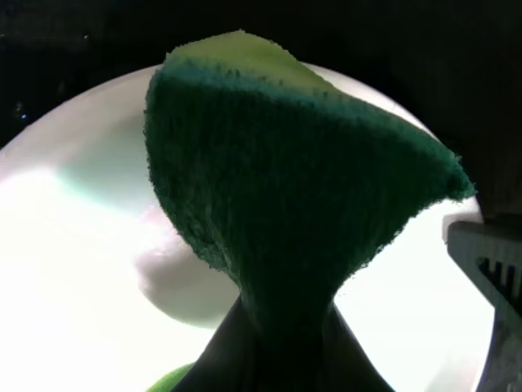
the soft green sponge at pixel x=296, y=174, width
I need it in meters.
~0.055 m
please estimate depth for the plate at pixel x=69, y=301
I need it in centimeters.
~13.5 cm
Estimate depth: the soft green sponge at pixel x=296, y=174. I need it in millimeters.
~71 mm
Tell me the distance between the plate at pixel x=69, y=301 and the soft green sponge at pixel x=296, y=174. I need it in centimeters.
~10.5 cm
